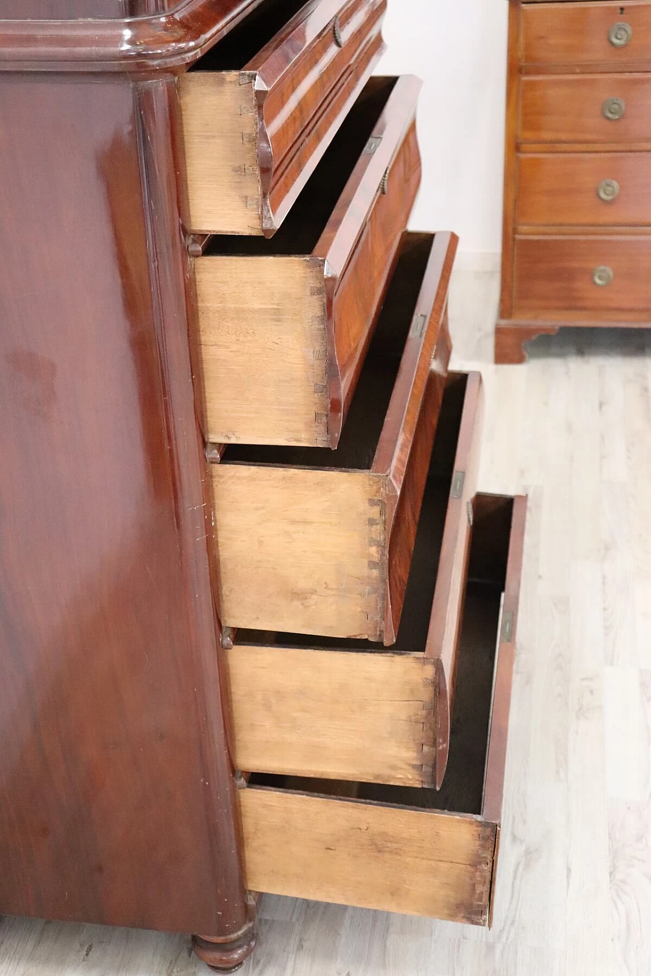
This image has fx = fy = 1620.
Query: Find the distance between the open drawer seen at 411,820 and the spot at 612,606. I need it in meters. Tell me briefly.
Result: Approximately 1.21 metres.
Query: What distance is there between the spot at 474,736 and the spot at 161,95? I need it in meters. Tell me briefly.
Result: Just about 1.47 metres.
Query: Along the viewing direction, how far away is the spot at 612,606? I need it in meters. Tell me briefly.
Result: 3.73 metres, roughly.
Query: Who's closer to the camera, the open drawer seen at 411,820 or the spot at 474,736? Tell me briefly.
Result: The open drawer seen at 411,820, I think.
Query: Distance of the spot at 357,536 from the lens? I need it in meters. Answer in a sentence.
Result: The spot at 357,536 sits about 2.47 metres away.
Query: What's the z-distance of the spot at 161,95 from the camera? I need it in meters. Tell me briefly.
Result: 2.18 metres.
